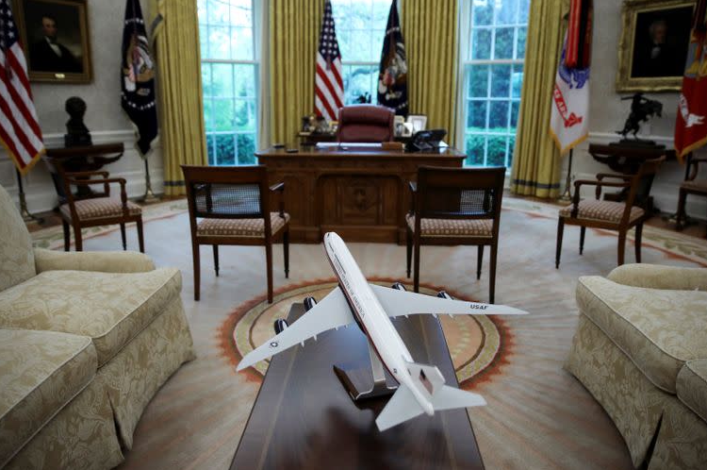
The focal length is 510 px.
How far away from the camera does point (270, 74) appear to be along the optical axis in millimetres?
7214

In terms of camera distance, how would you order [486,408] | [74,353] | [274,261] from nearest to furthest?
1. [74,353]
2. [486,408]
3. [274,261]

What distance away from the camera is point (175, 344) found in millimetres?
2351

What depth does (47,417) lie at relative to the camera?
58.7 inches

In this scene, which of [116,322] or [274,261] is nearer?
[116,322]

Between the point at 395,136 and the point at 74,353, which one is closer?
the point at 74,353

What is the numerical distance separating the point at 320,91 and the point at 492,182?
4.53m

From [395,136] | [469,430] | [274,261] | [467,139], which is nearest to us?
[469,430]

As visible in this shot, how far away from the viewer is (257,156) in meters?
4.28

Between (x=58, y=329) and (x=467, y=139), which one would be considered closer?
(x=58, y=329)

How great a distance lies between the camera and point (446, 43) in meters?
6.84

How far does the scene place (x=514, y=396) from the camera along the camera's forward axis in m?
2.21

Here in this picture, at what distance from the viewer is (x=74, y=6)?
558cm

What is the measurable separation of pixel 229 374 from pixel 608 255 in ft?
10.7

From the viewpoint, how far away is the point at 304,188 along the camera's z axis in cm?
436

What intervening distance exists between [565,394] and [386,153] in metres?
2.55

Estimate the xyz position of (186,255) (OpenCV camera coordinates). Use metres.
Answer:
(-1.36, 0.16, 4.15)

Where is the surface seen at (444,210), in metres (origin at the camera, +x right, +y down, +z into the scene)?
(0.55, -0.14, 3.05)

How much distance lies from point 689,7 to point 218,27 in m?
5.66

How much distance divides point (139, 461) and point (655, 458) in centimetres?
175

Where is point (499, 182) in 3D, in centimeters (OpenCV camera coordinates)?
(85, -31, 296)

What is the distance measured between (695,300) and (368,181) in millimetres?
2767

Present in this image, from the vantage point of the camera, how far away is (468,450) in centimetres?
129
